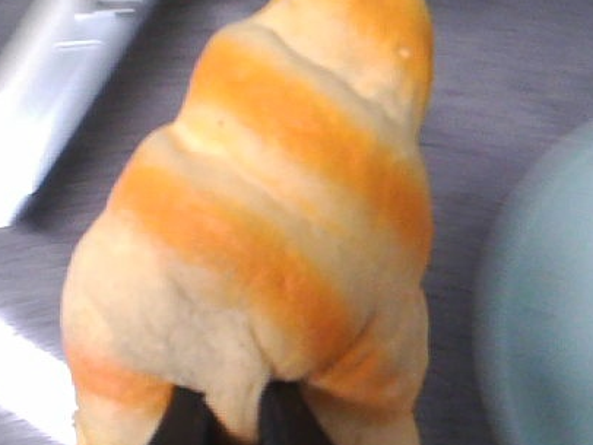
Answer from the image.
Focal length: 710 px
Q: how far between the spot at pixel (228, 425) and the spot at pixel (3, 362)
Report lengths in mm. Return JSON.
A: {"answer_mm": 217}
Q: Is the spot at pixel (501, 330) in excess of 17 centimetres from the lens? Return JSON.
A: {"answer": true}
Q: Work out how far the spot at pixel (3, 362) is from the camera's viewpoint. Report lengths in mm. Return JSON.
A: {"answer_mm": 289}
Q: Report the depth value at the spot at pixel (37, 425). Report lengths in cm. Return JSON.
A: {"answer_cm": 28.5}
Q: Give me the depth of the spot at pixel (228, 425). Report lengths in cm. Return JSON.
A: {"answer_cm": 10.6}
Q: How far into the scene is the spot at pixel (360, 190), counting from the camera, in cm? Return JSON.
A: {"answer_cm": 12.0}
